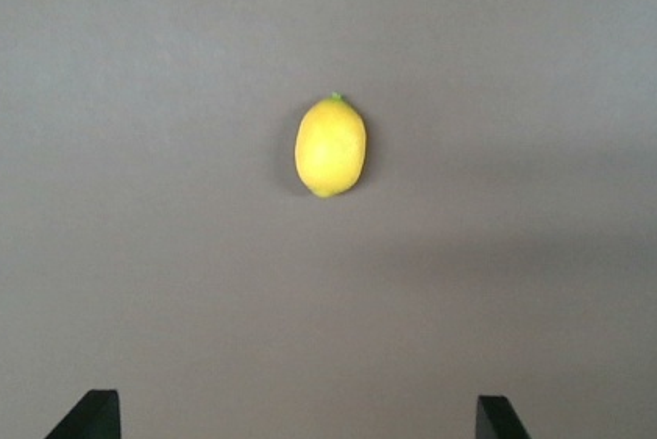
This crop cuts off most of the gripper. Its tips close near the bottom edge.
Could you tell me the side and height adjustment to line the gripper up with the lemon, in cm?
Right 0.3 cm / up 7.3 cm.
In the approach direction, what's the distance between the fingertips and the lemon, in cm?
36.6 cm.
